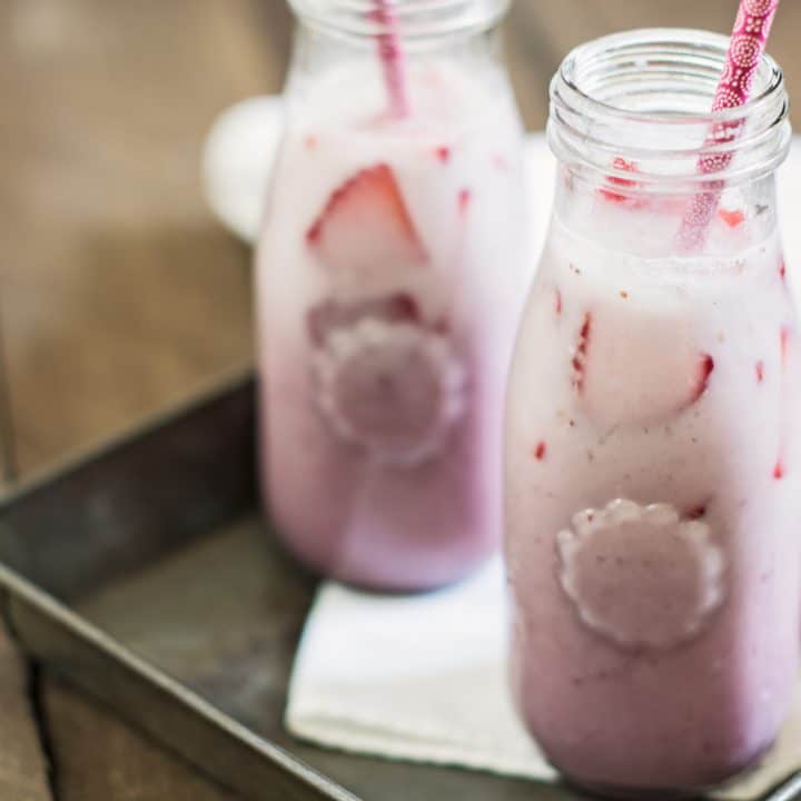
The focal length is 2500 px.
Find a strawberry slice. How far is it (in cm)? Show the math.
Location: (636, 368)
Edge pixels: (572, 358), (711, 378)
Size in pixels = √((711 − 572)² + (378 − 358)²) = 140 px
Real size ≈ 2.6 cm
Depth = focal length × real size ÷ size in pixels = 2500 × 2.6 ÷ 140 = 46.4 cm
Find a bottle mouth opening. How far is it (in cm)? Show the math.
Location: (662, 110)
Edge pixels: (551, 99), (789, 124)
Size in pixels = √((789 − 551)² + (124 − 99)²) = 239 px
Real size ≈ 4.4 cm
Depth = focal length × real size ÷ size in pixels = 2500 × 4.4 ÷ 239 = 46.0 cm
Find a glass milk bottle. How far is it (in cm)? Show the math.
Location: (655, 435)
Edge pixels: (650, 791), (661, 35)
Size in pixels = √((661 − 650)² + (791 − 35)²) = 756 px
Real size ≈ 14.6 cm
Depth = focal length × real size ÷ size in pixels = 2500 × 14.6 ÷ 756 = 48.3 cm
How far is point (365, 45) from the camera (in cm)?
53.9
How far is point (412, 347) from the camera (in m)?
0.551
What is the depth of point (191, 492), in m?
0.621
